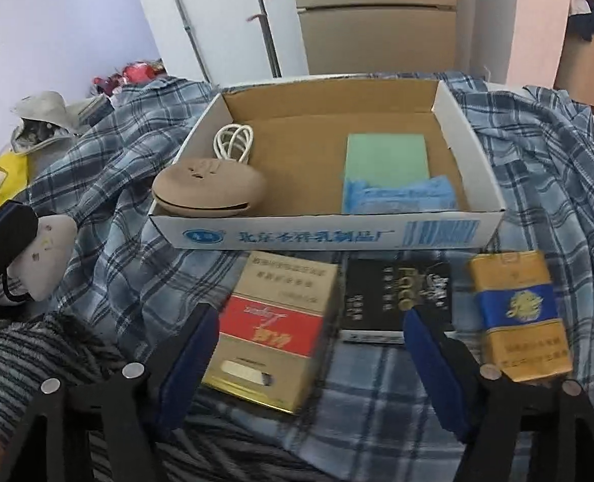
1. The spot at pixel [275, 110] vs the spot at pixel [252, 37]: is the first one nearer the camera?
Yes
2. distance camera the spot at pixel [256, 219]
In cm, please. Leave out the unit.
18.9
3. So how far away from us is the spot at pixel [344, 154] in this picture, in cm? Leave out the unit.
27.1
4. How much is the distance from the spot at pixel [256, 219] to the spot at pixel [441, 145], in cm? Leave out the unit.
19.1
